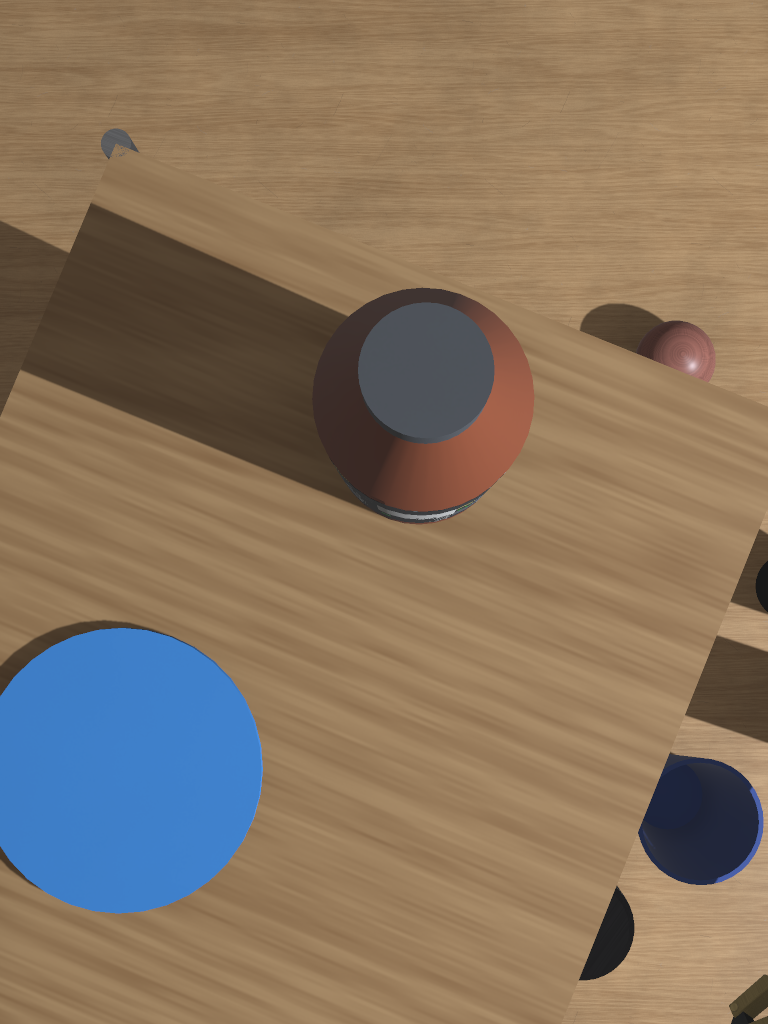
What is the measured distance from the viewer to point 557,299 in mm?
1009

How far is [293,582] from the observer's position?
460mm

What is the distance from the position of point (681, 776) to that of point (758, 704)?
0.076 m

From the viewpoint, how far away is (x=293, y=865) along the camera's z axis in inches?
17.94

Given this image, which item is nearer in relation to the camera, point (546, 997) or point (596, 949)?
point (546, 997)

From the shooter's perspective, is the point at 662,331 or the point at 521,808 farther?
the point at 662,331

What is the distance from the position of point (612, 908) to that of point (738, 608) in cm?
24.7

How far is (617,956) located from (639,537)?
0.492 meters

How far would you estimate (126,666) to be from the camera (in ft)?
1.494

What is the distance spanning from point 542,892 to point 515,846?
1.7cm

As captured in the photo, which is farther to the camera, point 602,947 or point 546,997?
point 602,947

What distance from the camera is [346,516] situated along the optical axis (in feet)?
1.512

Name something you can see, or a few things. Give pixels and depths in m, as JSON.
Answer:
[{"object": "coaster", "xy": [125, 770], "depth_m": 0.454}, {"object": "bottle", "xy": [422, 403], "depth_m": 0.305}]

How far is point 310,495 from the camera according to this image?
1.513 feet

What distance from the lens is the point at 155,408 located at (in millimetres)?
463

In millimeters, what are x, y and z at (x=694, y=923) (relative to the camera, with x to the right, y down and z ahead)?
(221, 292, 987)

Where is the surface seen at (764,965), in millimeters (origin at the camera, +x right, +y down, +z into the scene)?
(270, 322, 985)

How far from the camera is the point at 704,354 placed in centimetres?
95.5
